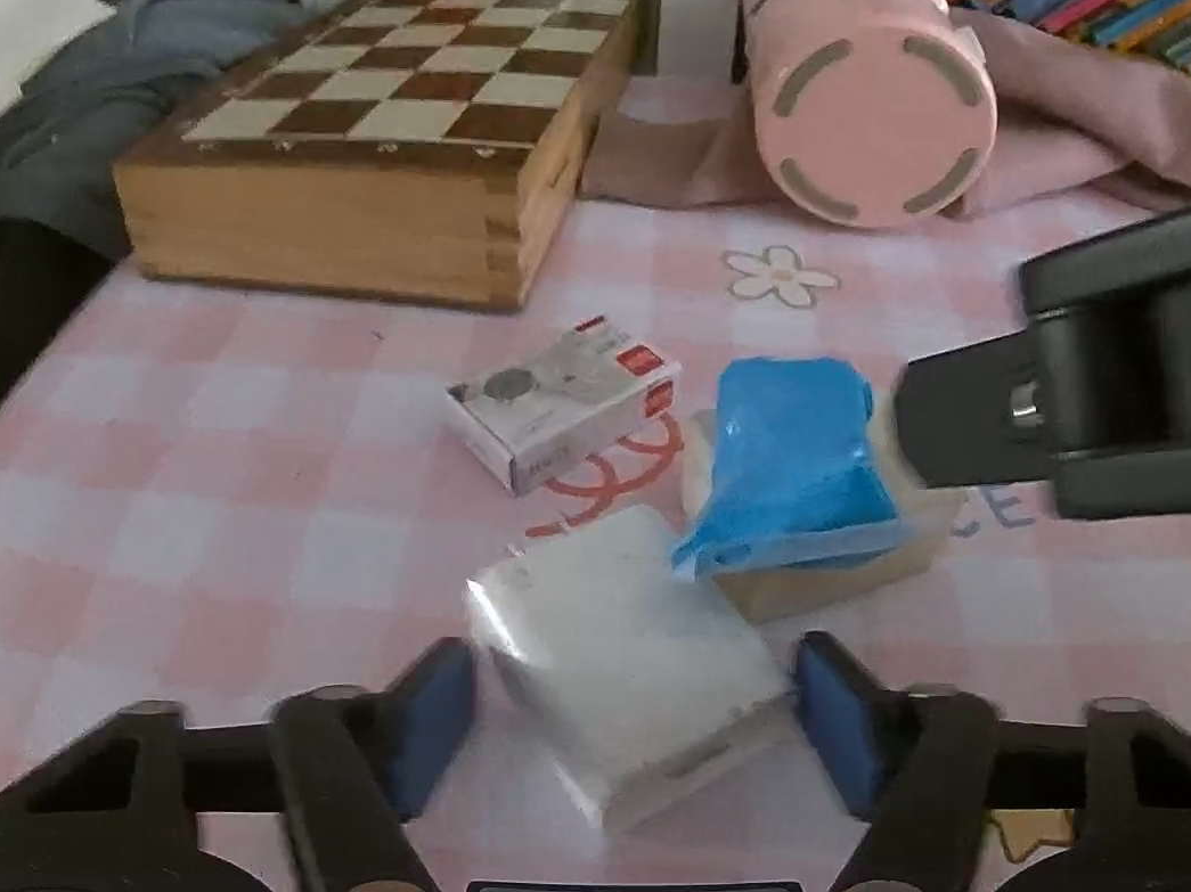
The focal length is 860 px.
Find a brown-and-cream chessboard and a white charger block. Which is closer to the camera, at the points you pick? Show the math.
Brown-and-cream chessboard: pixel (404, 147), depth ≈ 23.6 cm
White charger block: pixel (650, 687), depth ≈ 14.7 cm
Compare the depths: 14.7 < 23.6
Closer to the camera: white charger block
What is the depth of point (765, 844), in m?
0.150
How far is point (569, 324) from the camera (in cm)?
26.0
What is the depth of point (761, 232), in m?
0.305
